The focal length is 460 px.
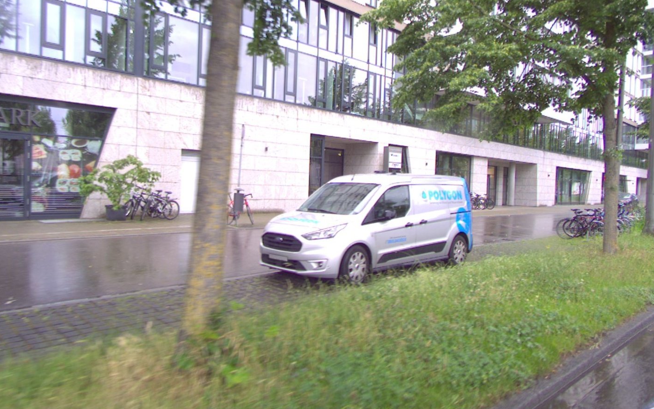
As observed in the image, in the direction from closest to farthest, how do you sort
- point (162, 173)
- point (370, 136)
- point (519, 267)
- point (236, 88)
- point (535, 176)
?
point (236, 88), point (519, 267), point (162, 173), point (370, 136), point (535, 176)

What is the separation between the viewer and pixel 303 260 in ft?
22.7

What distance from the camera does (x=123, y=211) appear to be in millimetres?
14399

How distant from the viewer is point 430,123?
40.9 feet

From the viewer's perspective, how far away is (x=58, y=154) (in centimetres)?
1402

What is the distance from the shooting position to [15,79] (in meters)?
12.8

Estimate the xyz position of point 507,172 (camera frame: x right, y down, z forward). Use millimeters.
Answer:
(16031, -2812, 43509)

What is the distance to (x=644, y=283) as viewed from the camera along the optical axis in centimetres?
725

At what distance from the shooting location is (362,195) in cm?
932

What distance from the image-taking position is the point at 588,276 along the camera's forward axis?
23.4 ft

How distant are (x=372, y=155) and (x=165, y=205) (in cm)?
1363

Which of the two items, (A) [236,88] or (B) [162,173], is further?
(B) [162,173]

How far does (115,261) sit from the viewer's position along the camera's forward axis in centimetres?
1390

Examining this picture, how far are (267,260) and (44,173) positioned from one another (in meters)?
10.4

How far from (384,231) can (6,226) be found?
34.3 feet

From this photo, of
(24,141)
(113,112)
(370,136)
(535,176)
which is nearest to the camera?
(24,141)

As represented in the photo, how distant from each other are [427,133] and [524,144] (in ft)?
46.7

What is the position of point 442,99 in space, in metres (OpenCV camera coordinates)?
(2.77, -2.46, 11.55)

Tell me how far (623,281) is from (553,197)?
40663 millimetres

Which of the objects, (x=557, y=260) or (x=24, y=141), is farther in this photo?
(x=24, y=141)

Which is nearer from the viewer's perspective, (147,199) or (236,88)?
(236,88)

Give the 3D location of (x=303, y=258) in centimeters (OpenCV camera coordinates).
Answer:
(-36, 76, 686)

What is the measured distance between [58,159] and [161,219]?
3787 millimetres
